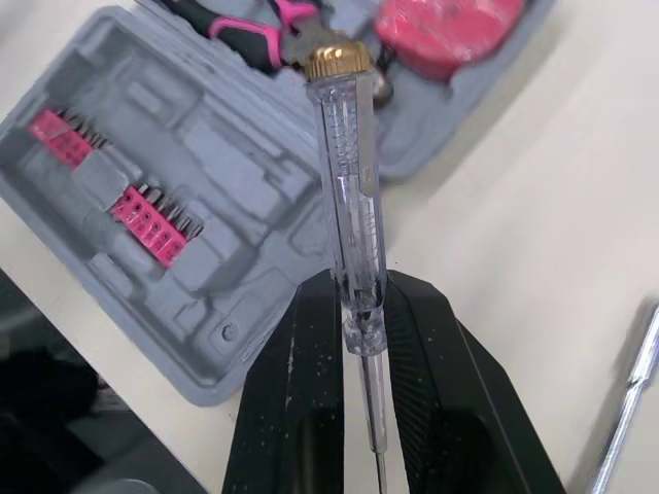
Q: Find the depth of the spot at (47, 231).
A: Depth: 21.0 cm.
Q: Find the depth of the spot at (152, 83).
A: Depth: 21.6 cm.
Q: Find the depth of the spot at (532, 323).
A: Depth: 16.8 cm.
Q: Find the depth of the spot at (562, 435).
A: Depth: 15.9 cm.
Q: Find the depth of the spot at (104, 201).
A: Depth: 20.2 cm.
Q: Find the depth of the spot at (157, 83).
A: Depth: 21.5 cm.
